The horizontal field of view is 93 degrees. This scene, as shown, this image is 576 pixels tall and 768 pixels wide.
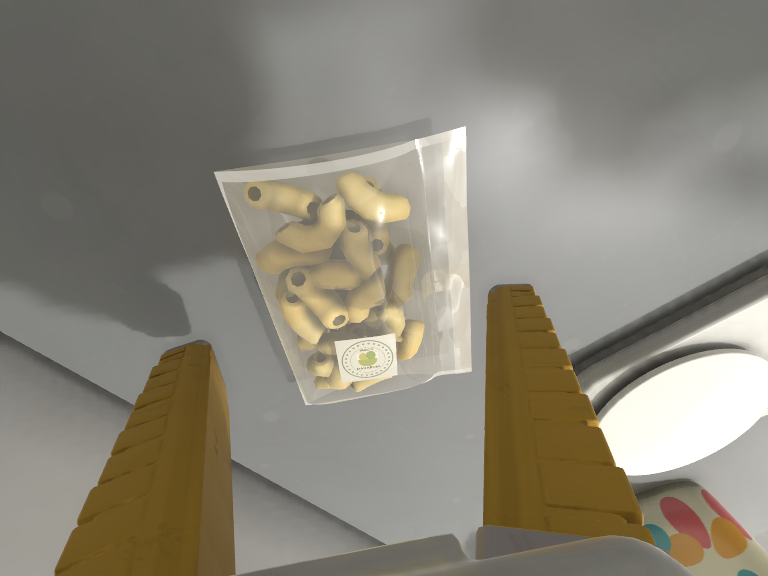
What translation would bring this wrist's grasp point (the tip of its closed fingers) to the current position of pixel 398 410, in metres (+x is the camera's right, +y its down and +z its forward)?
(0.023, 0.062, 0.088)

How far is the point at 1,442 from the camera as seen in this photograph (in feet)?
0.570

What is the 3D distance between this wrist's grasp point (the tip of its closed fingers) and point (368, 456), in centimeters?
15.4

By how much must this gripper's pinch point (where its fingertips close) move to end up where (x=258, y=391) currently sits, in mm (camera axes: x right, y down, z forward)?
(-66, 42, 64)

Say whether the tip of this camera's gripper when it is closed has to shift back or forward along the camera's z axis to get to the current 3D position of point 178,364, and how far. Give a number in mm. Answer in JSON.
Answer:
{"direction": "back", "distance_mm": 32}

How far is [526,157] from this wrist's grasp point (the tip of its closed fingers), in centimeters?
11.6

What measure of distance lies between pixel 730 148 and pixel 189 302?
0.282 meters

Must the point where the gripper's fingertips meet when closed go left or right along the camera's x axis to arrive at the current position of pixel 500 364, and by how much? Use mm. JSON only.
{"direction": "right", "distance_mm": 45}

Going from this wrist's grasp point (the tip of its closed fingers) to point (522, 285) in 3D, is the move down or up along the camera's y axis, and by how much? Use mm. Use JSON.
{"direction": "up", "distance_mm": 25}

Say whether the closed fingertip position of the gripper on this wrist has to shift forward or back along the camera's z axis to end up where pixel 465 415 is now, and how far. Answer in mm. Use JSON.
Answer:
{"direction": "forward", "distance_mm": 99}

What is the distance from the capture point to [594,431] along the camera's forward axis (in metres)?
0.071

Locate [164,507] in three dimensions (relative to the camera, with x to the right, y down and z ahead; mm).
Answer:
(-43, 43, 72)

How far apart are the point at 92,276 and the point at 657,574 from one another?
224mm

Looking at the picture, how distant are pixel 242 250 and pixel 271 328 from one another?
5.0 cm

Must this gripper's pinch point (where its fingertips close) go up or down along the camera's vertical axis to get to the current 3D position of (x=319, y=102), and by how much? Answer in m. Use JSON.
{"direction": "up", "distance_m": 0.099}

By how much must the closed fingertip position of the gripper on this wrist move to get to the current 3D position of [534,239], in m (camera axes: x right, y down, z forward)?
(0.093, -0.049, 0.027)

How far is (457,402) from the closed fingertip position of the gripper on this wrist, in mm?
125

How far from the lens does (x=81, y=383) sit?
21.8 centimetres

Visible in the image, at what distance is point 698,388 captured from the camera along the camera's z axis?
0.732 ft

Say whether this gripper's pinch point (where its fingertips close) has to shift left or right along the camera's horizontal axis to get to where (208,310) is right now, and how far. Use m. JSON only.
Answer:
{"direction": "left", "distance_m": 0.081}
